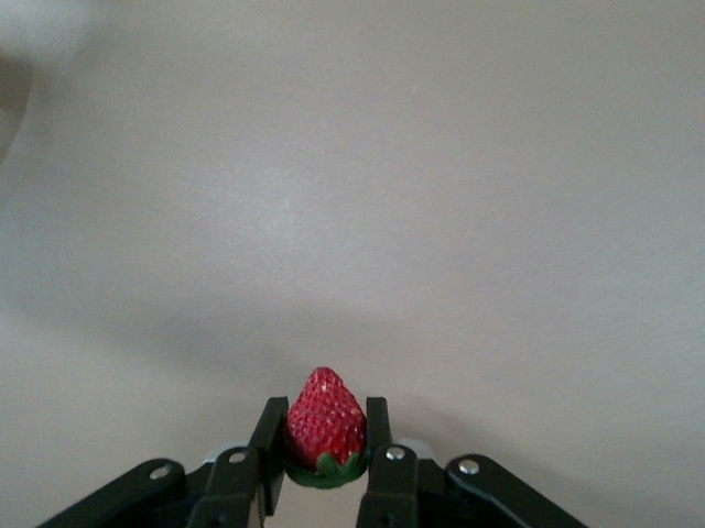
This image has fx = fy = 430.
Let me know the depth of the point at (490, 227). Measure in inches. That's 8.4 in.
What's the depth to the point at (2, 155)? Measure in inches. The depth is 12.2 in.
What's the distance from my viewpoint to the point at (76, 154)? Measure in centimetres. Somewhere near 29.0 cm.
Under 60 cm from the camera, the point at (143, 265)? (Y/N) Y
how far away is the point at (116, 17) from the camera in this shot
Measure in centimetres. About 29.6 cm from the camera.
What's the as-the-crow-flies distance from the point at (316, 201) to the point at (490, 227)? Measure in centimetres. I'd say 9.5 cm.
